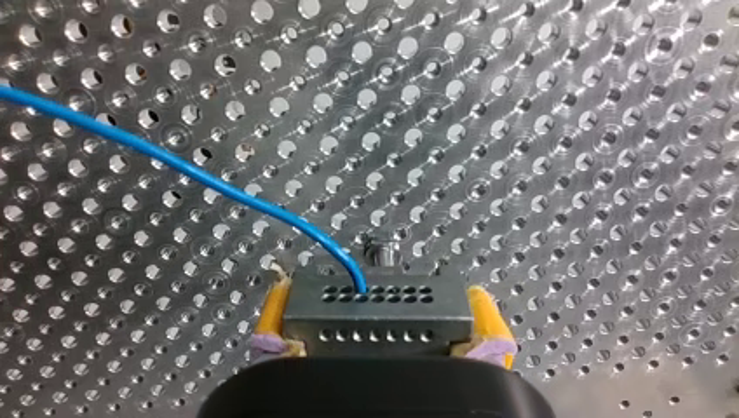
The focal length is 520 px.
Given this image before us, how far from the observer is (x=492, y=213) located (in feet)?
0.86

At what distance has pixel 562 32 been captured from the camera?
0.22m

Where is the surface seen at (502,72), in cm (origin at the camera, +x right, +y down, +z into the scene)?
(5.8, -6.7, 23.2)

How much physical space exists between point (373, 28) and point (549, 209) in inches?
4.80

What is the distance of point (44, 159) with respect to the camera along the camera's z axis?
0.25 m

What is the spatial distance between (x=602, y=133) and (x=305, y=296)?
17.1 cm

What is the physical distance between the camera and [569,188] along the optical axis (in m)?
0.26

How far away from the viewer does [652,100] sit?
238 mm

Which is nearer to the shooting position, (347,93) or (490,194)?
(347,93)

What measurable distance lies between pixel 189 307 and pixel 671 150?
25.7 cm

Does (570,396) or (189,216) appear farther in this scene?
(570,396)

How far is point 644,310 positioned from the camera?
28.8cm

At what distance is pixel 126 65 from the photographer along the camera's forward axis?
0.23m

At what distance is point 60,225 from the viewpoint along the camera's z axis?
26.4cm

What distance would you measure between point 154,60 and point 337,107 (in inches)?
3.20

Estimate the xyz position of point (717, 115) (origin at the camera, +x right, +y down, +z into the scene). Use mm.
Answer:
(158, -49, 240)

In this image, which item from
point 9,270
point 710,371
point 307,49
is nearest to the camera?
point 307,49

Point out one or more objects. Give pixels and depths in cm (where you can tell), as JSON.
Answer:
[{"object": "post", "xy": [375, 255], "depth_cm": 26.7}, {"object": "table", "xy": [565, 131], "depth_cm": 24.3}, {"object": "blue cable", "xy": [201, 178]}, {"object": "grey connector", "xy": [419, 330], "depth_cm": 13.8}]
